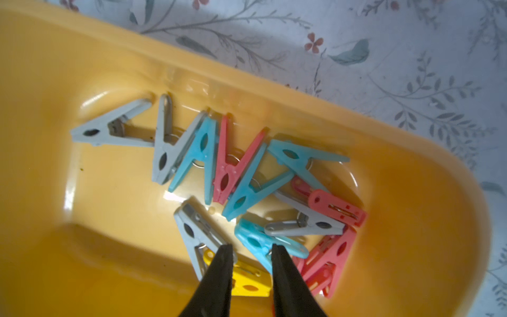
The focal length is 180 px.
Q: If you swept your eyes up from the bottom edge of the picture, which of the red clothespin seen at (326, 204) or the yellow clothespin seen at (250, 280) would you come to first?
A: the yellow clothespin
Q: In pixel coordinates where y counts downward from the top row, which of the yellow clothespin seen at (250, 280) or the teal clothespin seen at (293, 155) has the smaller y value?
A: the teal clothespin
Q: Suppose the red clothespin seen at (326, 204) stays put and the gripper edges left from the camera's view. Does the gap between them shrink?
A: no
